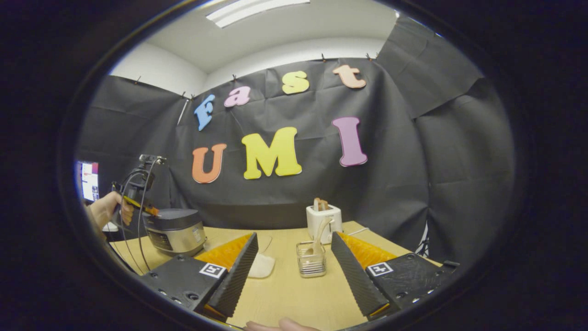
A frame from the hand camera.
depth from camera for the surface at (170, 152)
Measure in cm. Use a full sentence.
The estimated depth of the surface at (170, 152) from the camera is 95.4 cm.
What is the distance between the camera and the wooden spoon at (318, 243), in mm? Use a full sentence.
From where the picture was taken, the wooden spoon at (318, 243) is about 377 mm away.
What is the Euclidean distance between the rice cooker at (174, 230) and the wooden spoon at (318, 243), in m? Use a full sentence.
The real-world distance between the rice cooker at (174, 230) and the wooden spoon at (318, 243) is approximately 0.464 m.
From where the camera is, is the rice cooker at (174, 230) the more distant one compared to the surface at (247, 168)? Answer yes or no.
no
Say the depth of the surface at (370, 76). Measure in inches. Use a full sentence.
Measured from the camera, the surface at (370, 76) is 26.7 in away.
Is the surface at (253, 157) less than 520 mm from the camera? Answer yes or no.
no
